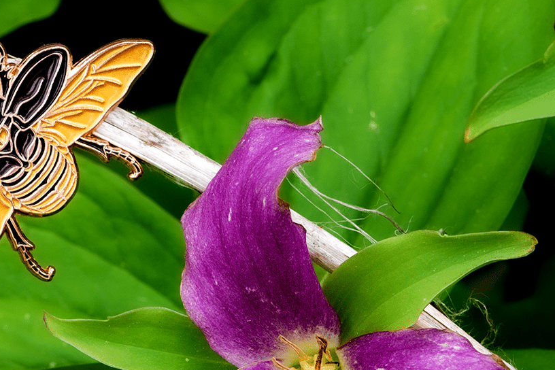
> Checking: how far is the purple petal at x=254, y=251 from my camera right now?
Approx. 16 cm.
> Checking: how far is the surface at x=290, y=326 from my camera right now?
Approx. 17 cm.
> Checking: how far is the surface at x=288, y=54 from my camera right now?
Approx. 23 cm.
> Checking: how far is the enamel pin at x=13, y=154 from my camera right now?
Approx. 18 cm.
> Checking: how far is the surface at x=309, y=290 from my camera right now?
Approx. 16 cm.
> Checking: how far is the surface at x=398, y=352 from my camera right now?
Approx. 16 cm.
